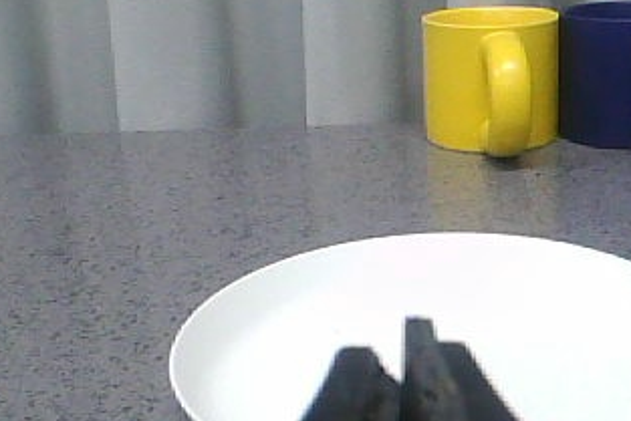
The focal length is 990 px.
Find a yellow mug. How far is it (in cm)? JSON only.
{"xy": [486, 57], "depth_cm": 58.4}
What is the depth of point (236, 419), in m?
0.32
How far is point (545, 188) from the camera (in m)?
0.55
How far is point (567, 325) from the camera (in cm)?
37.8
